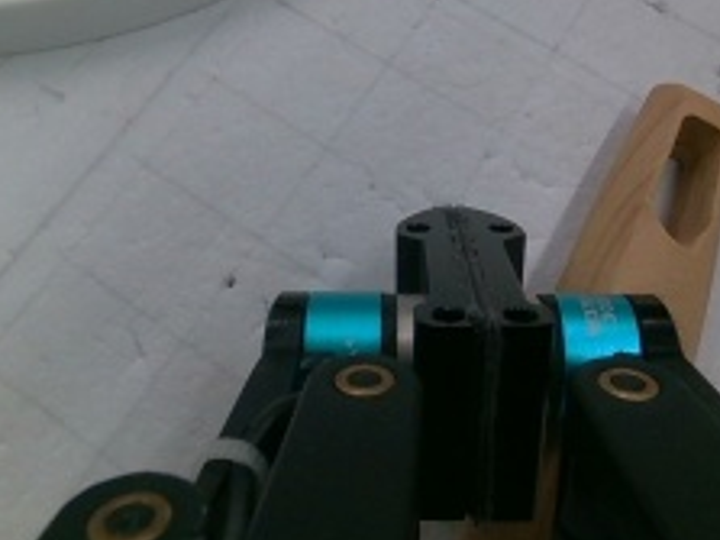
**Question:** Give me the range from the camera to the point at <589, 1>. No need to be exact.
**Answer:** ~13 centimetres

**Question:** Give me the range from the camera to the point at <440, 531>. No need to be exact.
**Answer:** ~9 centimetres

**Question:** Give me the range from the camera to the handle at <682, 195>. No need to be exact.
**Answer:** ~11 centimetres

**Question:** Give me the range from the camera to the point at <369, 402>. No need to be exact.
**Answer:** ~6 centimetres

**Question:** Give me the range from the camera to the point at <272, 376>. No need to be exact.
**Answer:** ~7 centimetres

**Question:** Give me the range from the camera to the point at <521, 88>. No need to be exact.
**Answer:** ~12 centimetres

